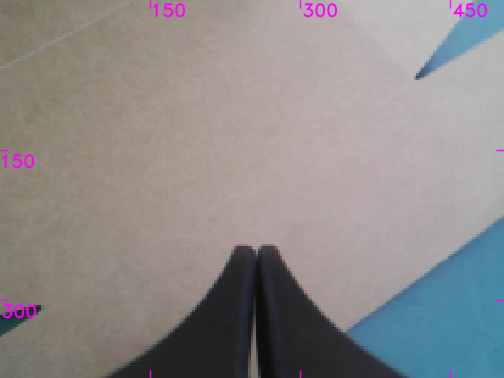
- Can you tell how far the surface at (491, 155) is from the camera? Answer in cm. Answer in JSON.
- {"answer_cm": 28.1}
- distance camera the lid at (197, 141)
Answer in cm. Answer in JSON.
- {"answer_cm": 27.3}
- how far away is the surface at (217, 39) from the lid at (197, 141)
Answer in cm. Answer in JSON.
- {"answer_cm": 9.6}
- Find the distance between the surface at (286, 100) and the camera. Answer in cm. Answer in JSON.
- {"answer_cm": 29.2}
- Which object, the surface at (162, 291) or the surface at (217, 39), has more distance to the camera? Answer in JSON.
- {"answer": "surface at (217, 39)"}
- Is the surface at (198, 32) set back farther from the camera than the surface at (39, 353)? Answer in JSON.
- {"answer": true}
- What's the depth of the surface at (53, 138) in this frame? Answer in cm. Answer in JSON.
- {"answer_cm": 26.8}
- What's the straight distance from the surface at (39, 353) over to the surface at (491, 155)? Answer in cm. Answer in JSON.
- {"answer_cm": 31.3}
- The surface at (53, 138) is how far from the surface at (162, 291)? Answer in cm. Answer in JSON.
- {"answer_cm": 13.1}
